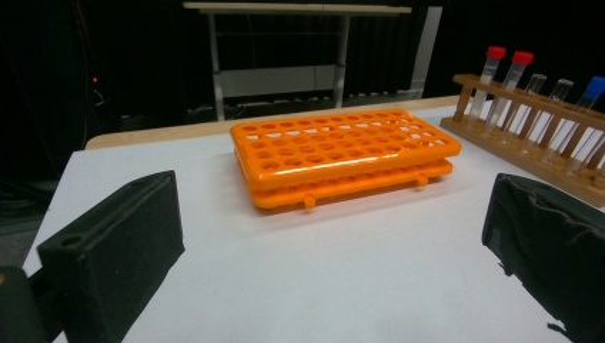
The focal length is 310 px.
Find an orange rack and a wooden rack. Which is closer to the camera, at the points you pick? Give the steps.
Orange rack: pixel (314, 157), depth ≈ 31.2 cm
Wooden rack: pixel (582, 182), depth ≈ 35.4 cm
Compare the depths: 31.2 < 35.4
Closer: orange rack
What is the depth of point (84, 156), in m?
0.387
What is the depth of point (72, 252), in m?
0.055
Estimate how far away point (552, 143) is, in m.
0.460
